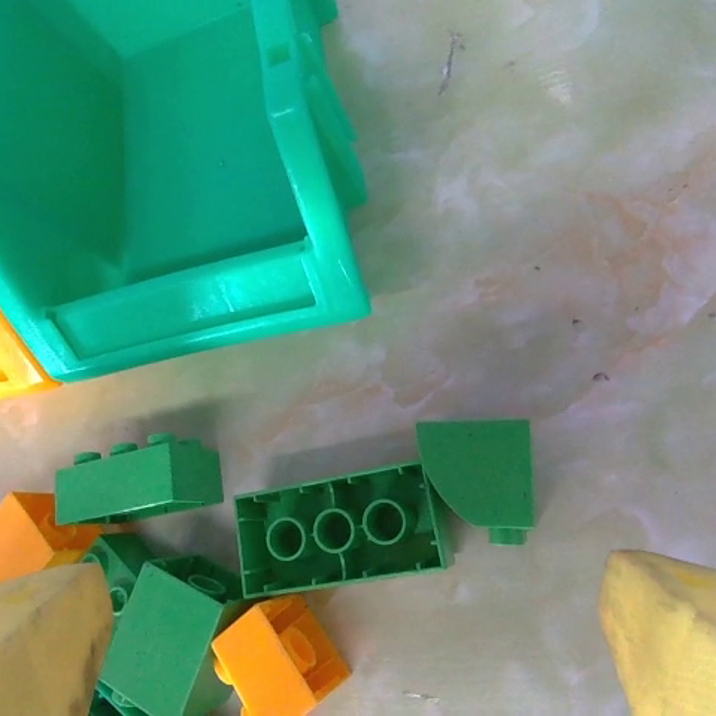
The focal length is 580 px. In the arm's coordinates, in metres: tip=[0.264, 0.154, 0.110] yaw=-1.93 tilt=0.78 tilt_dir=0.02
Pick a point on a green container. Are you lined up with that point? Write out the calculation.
Green container: pixel (154, 179)
Spot straight below the gripper: (451, 558)
Error right in the picture: about -0.121 m
Error up in the picture: about 0.158 m
Picture right, in the arm's axes = (cos(yaw), sin(yaw)) = (cos(-1.93), sin(-1.93)) = (-0.352, -0.936)
Picture up, in the arm's axes = (-sin(yaw), cos(yaw)) = (0.936, -0.352)
Move = error right * picture right + error up * picture up = -0.121 * (-0.352, -0.936) + 0.158 * (0.936, -0.352) = (0.190, 0.058) m
Target = tip + move = (0.264, 0.154) + (0.190, 0.058) = (0.454, 0.212) m
Length of the move = sqrt(0.190^2 + 0.058^2) = 0.199 m
Lined up (within 0.02 m)? 0.199 >= 0.02, so no
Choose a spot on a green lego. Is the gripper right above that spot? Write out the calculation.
Green lego: pixel (476, 463)
Spot straight below the gripper: (451, 558)
Error right in the picture: about 0.012 m
Error up in the picture: about 0.026 m
Picture right, in the arm's axes = (cos(yaw), sin(yaw)) = (cos(-1.93), sin(-1.93)) = (-0.352, -0.936)
Picture up, in the arm's axes = (-sin(yaw), cos(yaw)) = (0.936, -0.352)
Move = error right * picture right + error up * picture up = 0.012 * (-0.352, -0.936) + 0.026 * (0.936, -0.352) = (0.020, -0.020) m
Target = tip + move = (0.264, 0.154) + (0.020, -0.020) = (0.284, 0.134) m
Length of the move = sqrt(0.020^2 + (-0.020)^2) = 0.028 m
Lined up (within 0.02 m)? 0.028 >= 0.02, so no
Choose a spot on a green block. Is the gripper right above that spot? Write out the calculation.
Green block: pixel (167, 476)
Spot straight below the gripper: (451, 558)
Error right in the picture: about -0.087 m
Error up in the picture: about 0.026 m
Picture right, in the arm's axes = (cos(yaw), sin(yaw)) = (cos(-1.93), sin(-1.93)) = (-0.352, -0.936)
Picture up, in the arm's axes = (-sin(yaw), cos(yaw)) = (0.936, -0.352)
Move = error right * picture right + error up * picture up = -0.087 * (-0.352, -0.936) + 0.026 * (0.936, -0.352) = (0.055, 0.072) m
Target = tip + move = (0.264, 0.154) + (0.055, 0.072) = (0.319, 0.226) m
Length of the move = sqrt(0.055^2 + 0.072^2) = 0.091 m
Lined up (within 0.02 m)? 0.091 >= 0.02, so no
